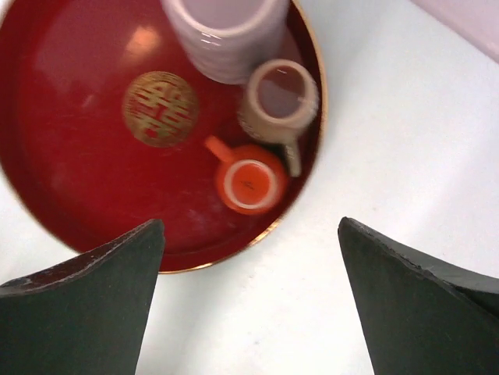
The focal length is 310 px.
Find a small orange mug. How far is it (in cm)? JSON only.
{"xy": [248, 183], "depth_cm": 23.5}
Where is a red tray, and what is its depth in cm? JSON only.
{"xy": [70, 155], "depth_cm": 29.0}
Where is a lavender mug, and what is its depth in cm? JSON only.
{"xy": [226, 39], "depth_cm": 19.7}
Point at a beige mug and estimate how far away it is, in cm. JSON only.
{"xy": [277, 98], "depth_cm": 20.1}
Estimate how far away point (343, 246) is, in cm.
14.3
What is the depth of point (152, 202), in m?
0.294
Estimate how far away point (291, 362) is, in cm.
30.9
